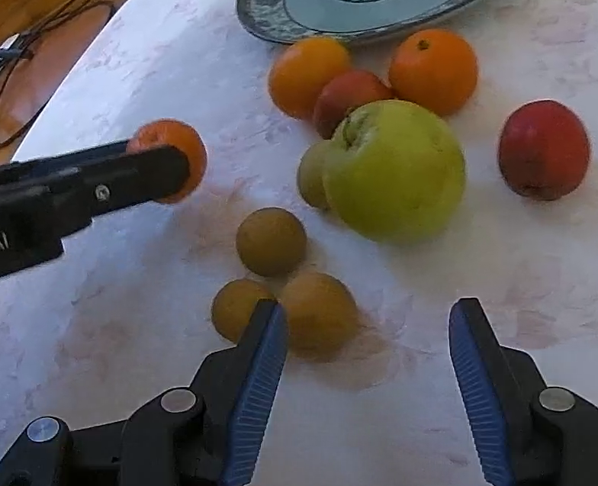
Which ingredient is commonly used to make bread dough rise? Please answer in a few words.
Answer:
Yeast, typically.
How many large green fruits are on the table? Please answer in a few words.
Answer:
One large green fruit.
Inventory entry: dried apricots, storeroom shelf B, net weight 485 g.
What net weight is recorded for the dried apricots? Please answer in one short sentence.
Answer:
The recorded net weight is 485 g.
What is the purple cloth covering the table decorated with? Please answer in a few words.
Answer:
The surface is whitish, not purple.
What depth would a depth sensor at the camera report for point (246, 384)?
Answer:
9.0 cm from the camera.
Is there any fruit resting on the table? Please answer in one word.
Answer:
Yes
